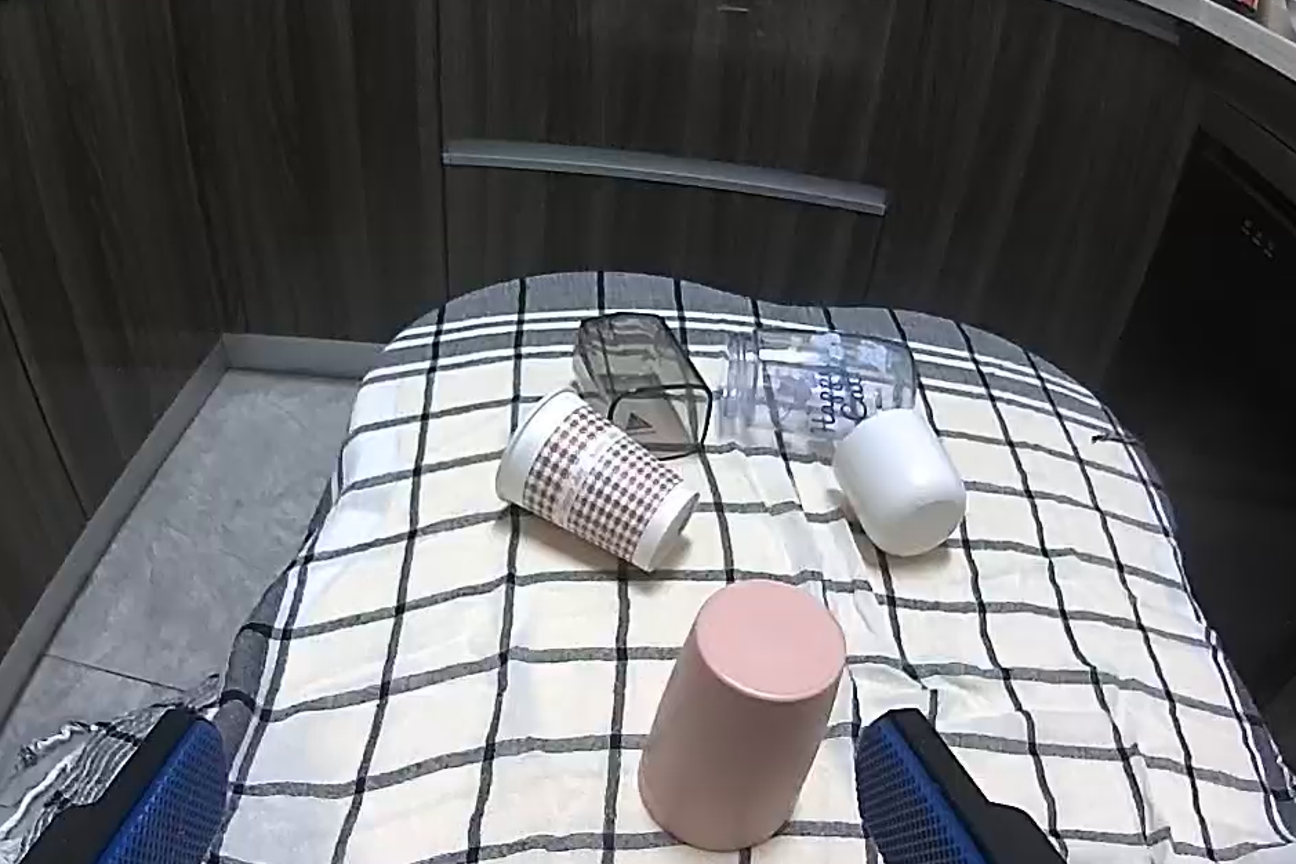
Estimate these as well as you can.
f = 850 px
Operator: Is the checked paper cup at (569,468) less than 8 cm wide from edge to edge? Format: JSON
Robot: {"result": true}
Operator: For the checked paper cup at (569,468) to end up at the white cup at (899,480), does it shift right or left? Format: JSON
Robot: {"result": "right"}
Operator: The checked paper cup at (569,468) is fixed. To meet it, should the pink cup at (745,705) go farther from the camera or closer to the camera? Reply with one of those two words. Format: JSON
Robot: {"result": "farther"}
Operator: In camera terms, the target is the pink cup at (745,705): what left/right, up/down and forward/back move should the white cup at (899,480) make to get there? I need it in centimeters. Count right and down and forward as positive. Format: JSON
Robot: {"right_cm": -12.9, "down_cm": 7.9, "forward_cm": -16.2}
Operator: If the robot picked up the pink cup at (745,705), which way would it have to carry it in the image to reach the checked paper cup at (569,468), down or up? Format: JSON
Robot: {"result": "up"}
